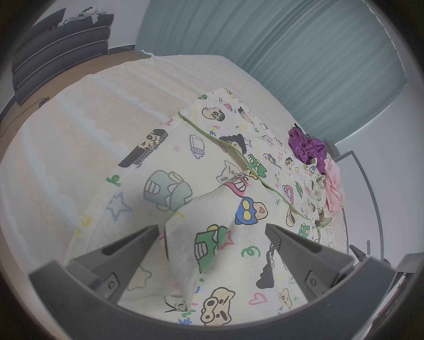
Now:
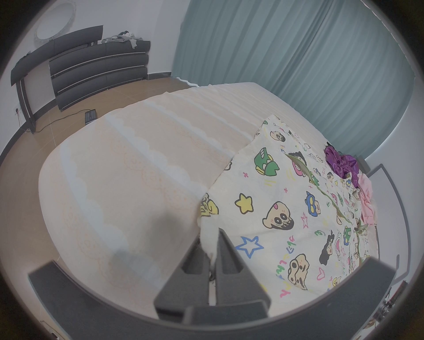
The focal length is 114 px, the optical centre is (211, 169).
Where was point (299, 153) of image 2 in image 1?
[239, 136]
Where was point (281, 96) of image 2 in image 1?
[251, 73]
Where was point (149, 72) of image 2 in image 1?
[110, 47]
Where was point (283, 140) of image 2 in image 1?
[221, 119]
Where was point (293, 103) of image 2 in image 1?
[265, 81]
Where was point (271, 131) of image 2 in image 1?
[206, 108]
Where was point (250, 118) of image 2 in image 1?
[183, 93]
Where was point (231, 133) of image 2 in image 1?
[135, 117]
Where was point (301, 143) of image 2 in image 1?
[253, 123]
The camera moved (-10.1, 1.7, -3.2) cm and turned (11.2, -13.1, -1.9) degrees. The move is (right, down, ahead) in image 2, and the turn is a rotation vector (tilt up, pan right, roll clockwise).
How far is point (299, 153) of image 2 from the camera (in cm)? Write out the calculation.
In image 1: (239, 136)
Lens distortion: too large to triangulate
Depth by eye ≈ 21.2 cm
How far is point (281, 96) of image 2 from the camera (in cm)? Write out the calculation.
In image 1: (251, 73)
Lens distortion: too large to triangulate
Depth by eye ≈ 110.7 cm
